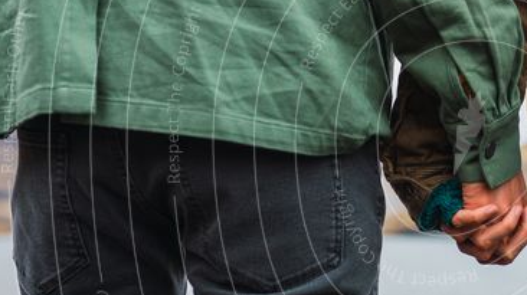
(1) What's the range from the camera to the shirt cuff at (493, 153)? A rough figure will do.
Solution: 174 cm
